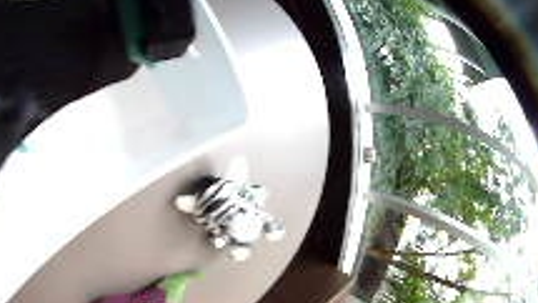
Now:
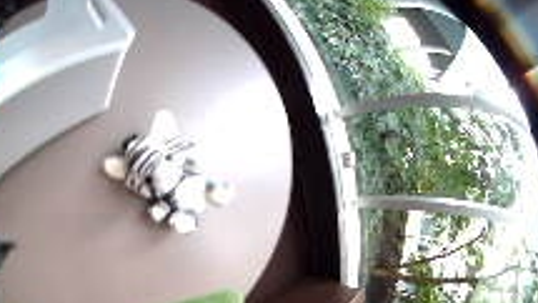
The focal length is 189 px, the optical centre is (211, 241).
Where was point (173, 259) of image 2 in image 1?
[222, 271]
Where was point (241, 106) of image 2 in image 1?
[296, 128]
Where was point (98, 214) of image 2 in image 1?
[168, 243]
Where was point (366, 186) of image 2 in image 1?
[380, 183]
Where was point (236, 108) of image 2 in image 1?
[291, 132]
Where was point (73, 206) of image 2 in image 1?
[146, 239]
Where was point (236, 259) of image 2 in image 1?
[266, 266]
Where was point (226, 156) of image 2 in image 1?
[276, 182]
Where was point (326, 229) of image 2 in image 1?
[334, 214]
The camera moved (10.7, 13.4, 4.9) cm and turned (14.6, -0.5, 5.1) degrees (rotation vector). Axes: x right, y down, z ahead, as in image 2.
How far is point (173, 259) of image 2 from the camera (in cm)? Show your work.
In image 1: (222, 271)
Lens distortion: small
With the camera's turn undone = (222, 271) rotated by (-14.6, 0.5, -5.1) degrees = (230, 322)
Parallax in y = 322 − 259 = 63 px
Pixels from centre = 322 − 241 = 81 px
Depth = (focal length × move down − pixels from centre × move ahead) / parallax = (189 × 13.4 − 81 × 4.9) / 63 = (2532.6 − 396.9) / 63 = 2135.7 / 63 = 33.9 cm
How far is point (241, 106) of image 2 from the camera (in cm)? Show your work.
In image 1: (296, 128)
Lens distortion: too large to triangulate
Estimated depth ≈ 36.2 cm
